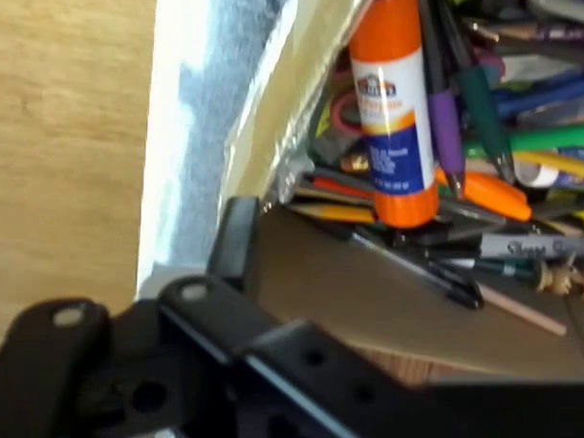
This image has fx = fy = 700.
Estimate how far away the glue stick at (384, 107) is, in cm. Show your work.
True size ≈ 2.6 cm
Edges: (358, 110), (428, 103)
Apparent size = √((428 - 358)² + (110 - 103)²) = 70 px
Distance = focal length × true size / apparent size = 700 × 2.6 / 70 = 26.0 cm
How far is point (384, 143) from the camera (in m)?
0.27
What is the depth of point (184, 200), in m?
1.17
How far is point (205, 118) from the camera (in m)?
1.05
